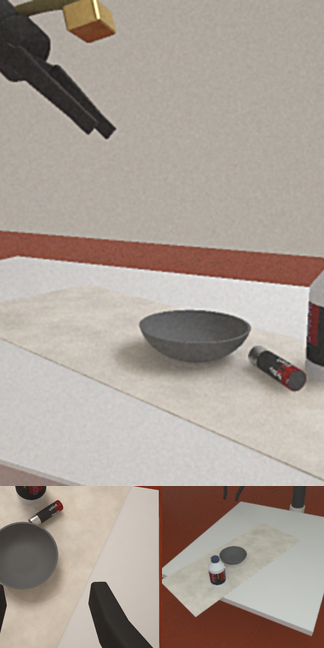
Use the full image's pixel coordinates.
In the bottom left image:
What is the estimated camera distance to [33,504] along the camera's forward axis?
1.193 feet

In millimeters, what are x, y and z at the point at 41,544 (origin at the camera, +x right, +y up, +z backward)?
(-72, 42, -334)

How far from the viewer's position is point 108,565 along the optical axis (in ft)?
1.193

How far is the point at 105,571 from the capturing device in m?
0.359

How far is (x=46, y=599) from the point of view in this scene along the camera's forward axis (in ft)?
1.050

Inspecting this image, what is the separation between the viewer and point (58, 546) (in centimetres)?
35.1

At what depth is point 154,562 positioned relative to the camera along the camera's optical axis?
385 millimetres

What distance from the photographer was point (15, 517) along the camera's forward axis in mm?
348

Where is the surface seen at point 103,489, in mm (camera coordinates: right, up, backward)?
(46, 163, -406)

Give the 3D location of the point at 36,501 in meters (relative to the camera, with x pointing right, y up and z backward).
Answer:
(-0.088, 0.130, -0.359)

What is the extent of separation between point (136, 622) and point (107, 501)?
243 millimetres

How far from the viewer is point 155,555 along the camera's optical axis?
1.278 feet

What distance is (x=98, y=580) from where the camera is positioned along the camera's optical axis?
351 millimetres
